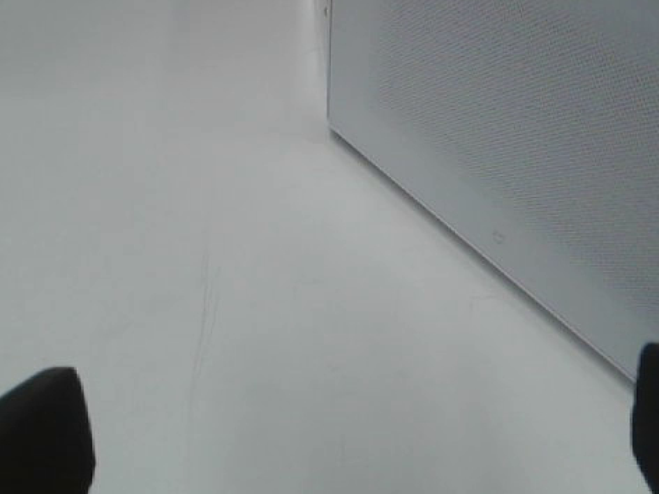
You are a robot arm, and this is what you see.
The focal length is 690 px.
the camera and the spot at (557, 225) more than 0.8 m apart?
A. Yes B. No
B
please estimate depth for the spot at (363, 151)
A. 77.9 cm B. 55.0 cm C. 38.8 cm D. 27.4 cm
B
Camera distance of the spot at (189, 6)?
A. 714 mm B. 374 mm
A
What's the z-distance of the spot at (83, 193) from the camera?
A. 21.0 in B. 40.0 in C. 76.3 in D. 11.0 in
A
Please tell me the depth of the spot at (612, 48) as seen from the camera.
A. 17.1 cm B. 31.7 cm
B
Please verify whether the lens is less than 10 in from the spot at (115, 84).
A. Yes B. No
B
